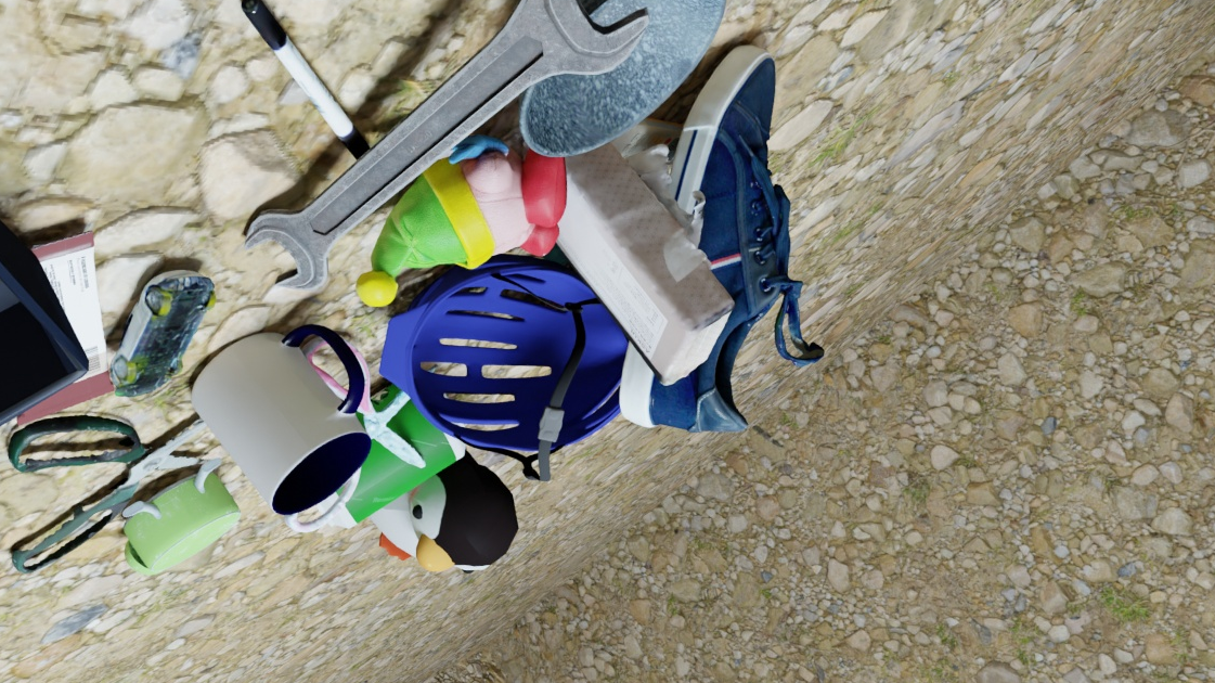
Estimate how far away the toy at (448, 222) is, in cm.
60.8
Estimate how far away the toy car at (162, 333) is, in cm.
56.3
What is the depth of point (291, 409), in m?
0.62
